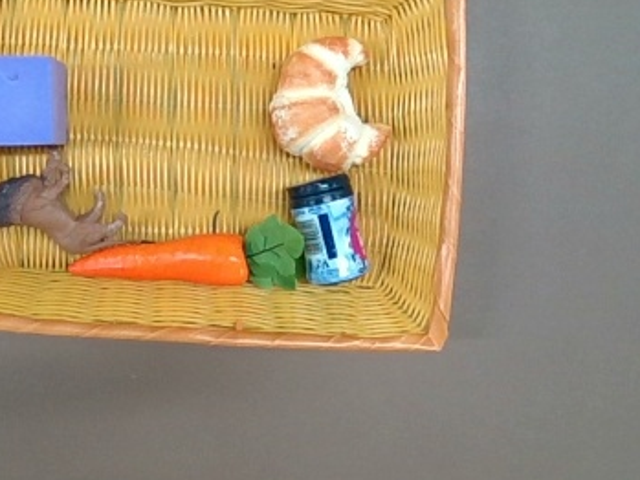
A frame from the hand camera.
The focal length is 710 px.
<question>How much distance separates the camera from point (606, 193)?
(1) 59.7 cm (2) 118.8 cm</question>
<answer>1</answer>
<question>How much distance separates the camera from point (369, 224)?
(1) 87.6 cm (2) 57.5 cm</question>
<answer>2</answer>
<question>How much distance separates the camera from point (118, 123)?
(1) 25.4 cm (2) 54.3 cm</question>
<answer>2</answer>
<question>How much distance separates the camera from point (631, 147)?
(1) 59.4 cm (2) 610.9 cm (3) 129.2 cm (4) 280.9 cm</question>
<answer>1</answer>
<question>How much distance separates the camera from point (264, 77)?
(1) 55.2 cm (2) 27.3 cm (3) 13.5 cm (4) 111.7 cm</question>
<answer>1</answer>
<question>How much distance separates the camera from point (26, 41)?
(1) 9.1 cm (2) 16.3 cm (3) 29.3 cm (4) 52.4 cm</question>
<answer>4</answer>
